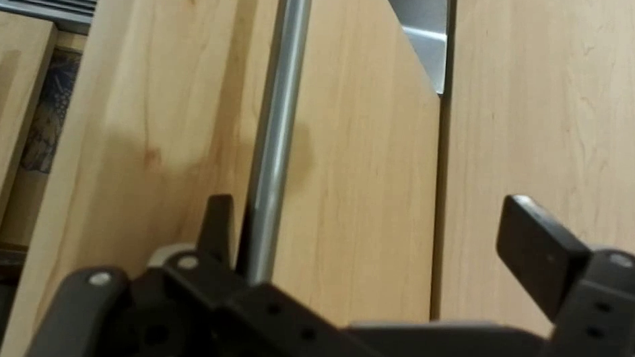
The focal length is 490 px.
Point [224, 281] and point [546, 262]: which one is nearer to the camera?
point [224, 281]
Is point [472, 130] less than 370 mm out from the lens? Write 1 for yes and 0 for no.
0
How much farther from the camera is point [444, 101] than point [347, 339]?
403 mm
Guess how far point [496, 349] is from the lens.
95 mm
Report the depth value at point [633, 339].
91 mm
